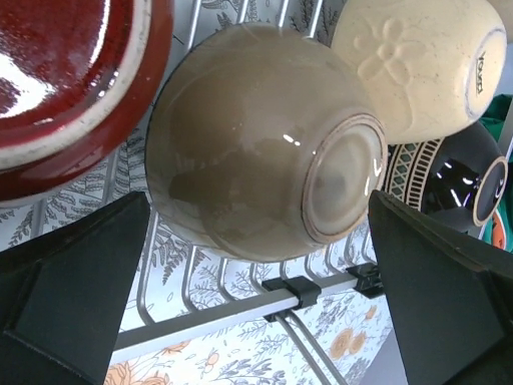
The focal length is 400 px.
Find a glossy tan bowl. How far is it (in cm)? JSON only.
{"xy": [266, 139], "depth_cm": 13.5}
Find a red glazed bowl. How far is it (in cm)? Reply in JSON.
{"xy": [56, 6], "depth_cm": 6.8}
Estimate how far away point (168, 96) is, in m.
0.147
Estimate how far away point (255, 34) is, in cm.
15.6
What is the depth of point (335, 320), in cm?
40.4
